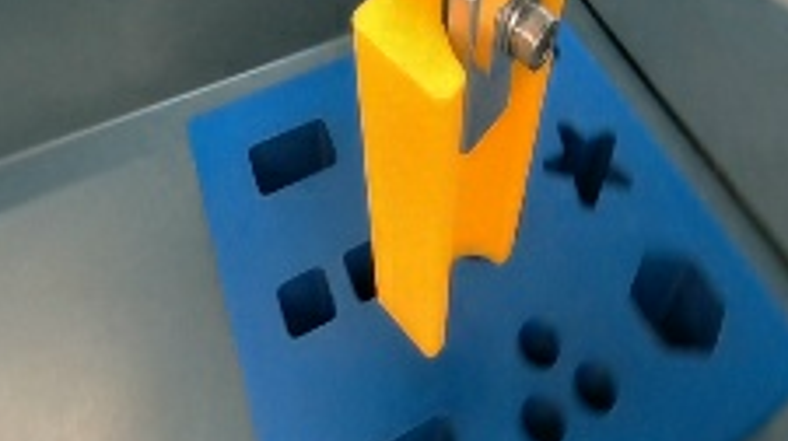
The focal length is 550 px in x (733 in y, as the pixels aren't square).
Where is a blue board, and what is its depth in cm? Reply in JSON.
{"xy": [625, 348], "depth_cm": 23.8}
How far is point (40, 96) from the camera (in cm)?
34.5
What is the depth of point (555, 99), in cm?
31.0
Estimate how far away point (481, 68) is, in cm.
12.2
